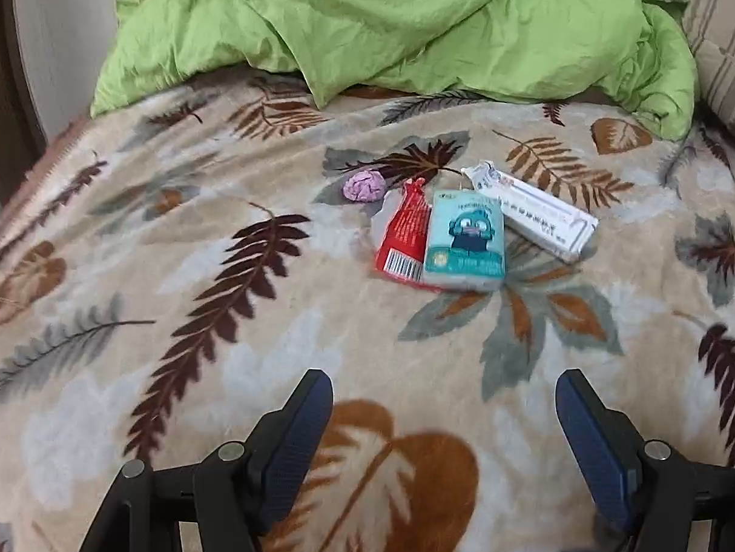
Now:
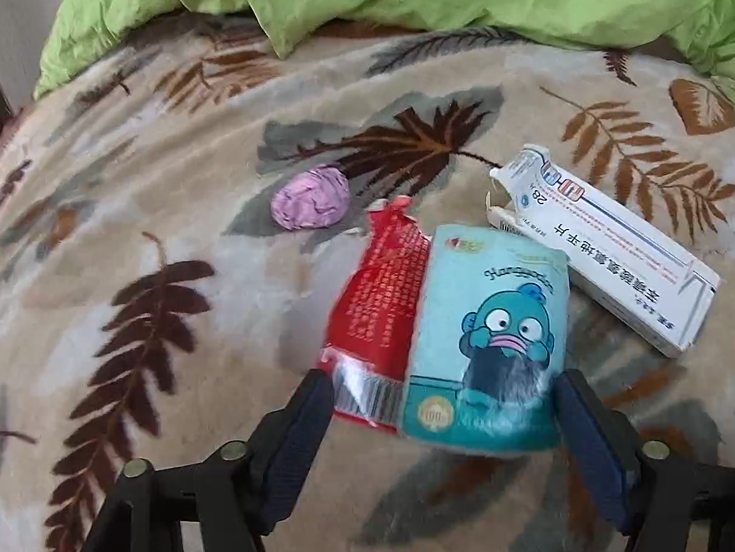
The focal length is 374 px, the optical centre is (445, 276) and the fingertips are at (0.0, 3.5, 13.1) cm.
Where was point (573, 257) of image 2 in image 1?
[506, 210]
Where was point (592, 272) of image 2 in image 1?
[516, 217]
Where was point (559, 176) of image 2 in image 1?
[499, 175]
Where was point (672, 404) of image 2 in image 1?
[574, 285]
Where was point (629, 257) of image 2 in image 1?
[539, 210]
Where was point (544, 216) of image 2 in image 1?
[490, 193]
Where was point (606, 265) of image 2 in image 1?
[525, 214]
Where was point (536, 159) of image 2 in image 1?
[485, 165]
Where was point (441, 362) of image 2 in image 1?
[441, 239]
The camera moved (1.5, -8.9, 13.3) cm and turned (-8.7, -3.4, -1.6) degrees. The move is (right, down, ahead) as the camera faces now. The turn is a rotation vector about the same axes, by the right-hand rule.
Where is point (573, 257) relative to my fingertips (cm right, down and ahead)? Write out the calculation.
Match in image 1: (506, 210)
Lens distortion: small
Without the rotation = (506, 210) rotated by (8.7, 3.4, 1.6) degrees = (535, 150)
Parallax in y = 150 - 257 = -107 px
Pixels from centre = 150 - 276 = -126 px
Depth = (focal length · move down - pixels from centre · move ahead) / parallax = (374 · (-8.9) - (-126) · 13.3) / (-107) = (-3328.6 - (-1675.8)) / (-107) = -1652.8 / (-107) = 15.4 cm
Right of the camera ≈ 5.5 cm
Down from the camera ≈ -0.8 cm
Offset = (right, down, depth) - fingertips = (5.5, -0.8, 15.4) - (0.0, 3.5, 13.1) = (5.5, -4.3, 2.3) cm
If I closed now, would that point be between the fingertips? no
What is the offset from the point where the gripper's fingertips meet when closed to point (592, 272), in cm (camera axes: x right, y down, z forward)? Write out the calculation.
Match in image 1: (516, 217)
Lens distortion: small
Without the rotation = (516, 217) rotated by (8.7, 3.4, 1.6) degrees = (545, 158)
Parallax in y = 158 - 272 = -114 px
Pixels from centre = 158 - 276 = -118 px
Depth = (focal length · move down - pixels from centre · move ahead) / parallax = (374 · (-8.9) - (-118) · 13.3) / (-114) = (-3328.6 - (-1569.4)) / (-114) = -1759.2 / (-114) = 15.4 cm
Right of the camera ≈ 6.4 cm
Down from the camera ≈ -0.2 cm
Offset = (right, down, depth) - fingertips = (6.4, -0.2, 15.4) - (0.0, 3.5, 13.1) = (6.4, -3.7, 2.3) cm
If I closed now, would that point be between the fingertips? no
